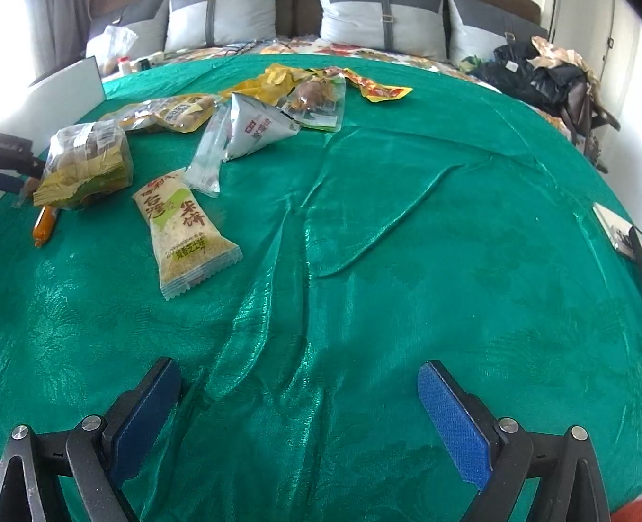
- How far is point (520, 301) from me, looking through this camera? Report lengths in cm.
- 13.8 centimetres.
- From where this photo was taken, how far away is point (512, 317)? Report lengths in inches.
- 5.2 inches.
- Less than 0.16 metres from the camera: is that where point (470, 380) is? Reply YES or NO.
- YES.
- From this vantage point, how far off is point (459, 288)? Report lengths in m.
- 0.141 metres.
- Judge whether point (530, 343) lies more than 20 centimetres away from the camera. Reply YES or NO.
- NO.
